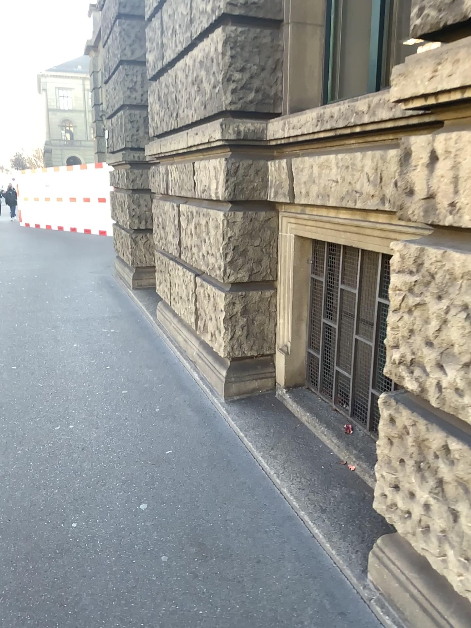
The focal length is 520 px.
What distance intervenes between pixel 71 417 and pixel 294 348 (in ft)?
5.02

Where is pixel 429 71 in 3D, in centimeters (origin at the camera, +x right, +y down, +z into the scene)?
(51, -62, 137)

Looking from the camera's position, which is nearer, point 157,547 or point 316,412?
point 157,547

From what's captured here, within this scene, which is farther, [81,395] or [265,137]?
[81,395]

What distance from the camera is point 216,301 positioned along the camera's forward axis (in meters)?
3.42

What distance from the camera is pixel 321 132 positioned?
2.60 metres

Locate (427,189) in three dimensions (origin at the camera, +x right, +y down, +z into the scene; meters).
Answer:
(0.54, -0.33, 1.45)

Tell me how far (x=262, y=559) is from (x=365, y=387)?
40.7 inches

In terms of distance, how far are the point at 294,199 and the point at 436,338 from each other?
169cm

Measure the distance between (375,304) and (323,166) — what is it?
2.41 ft

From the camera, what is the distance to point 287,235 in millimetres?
3189

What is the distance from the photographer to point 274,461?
2.75m

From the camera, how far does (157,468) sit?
2762 millimetres

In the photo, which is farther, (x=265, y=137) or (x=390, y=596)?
(x=265, y=137)

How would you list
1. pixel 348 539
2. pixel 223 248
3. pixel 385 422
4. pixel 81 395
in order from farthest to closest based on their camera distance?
1. pixel 81 395
2. pixel 223 248
3. pixel 348 539
4. pixel 385 422

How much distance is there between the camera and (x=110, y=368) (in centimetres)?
424

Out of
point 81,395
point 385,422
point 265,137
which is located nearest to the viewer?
point 385,422

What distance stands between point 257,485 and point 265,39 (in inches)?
97.3

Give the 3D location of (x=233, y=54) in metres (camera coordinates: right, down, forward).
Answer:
(-0.01, -1.49, 3.06)

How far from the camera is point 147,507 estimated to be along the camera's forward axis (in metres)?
2.43

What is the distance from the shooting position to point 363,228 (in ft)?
7.71

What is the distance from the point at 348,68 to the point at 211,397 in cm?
226

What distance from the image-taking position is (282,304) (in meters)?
3.33
